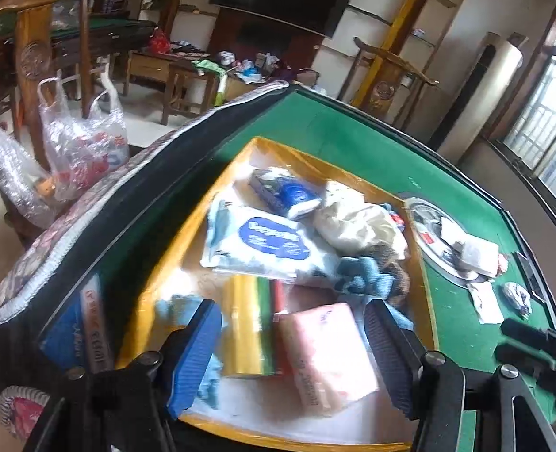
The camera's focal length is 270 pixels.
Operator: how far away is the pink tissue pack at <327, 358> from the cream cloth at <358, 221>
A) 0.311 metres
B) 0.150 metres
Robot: B
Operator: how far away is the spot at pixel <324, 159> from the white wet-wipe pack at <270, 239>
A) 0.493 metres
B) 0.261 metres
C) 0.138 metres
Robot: B
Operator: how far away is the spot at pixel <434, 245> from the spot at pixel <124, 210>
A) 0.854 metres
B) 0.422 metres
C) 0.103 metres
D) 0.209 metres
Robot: B
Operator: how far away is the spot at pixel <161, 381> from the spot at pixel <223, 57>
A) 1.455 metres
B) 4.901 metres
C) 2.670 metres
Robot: C
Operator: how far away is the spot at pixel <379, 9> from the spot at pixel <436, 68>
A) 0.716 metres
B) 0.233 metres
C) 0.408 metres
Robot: A
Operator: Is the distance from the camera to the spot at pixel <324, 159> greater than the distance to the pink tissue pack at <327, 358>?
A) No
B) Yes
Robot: B
